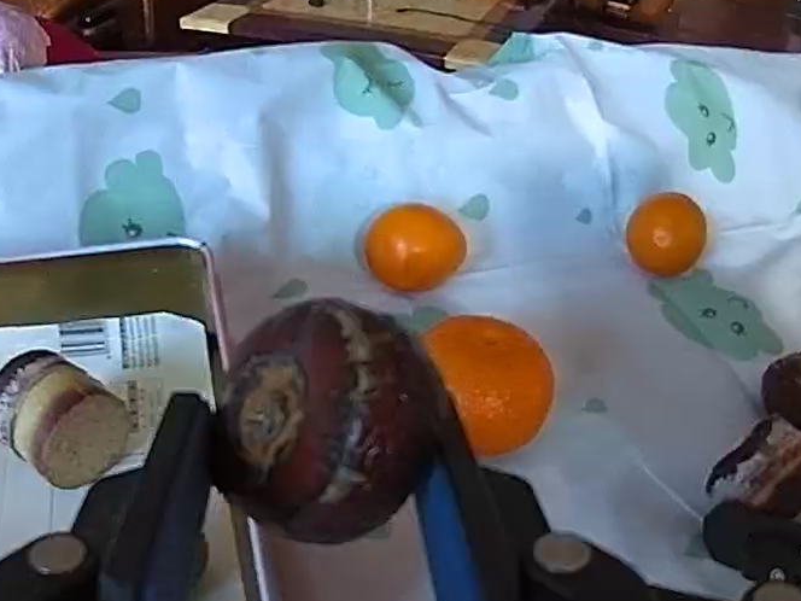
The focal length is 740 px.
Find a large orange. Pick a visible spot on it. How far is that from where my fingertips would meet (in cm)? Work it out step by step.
Where the fingertips would meet: at (307, 420), depth: about 13.1 cm
Large orange: at (495, 369), depth: about 20.5 cm
Forward = object depth - fingertip depth = 20.5 - 13.1 = 7.4 cm
Right of the fingertips: about 5.4 cm
Down from the fingertips: about 0.6 cm
Total distance = sqrt(forward^2 + right^2 + down^2) = sqrt(7.4^2 + 5.4^2 + 0.6^2) = 9.2 cm
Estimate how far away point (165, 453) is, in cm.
9.9
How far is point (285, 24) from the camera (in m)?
1.614
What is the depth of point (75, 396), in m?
0.197
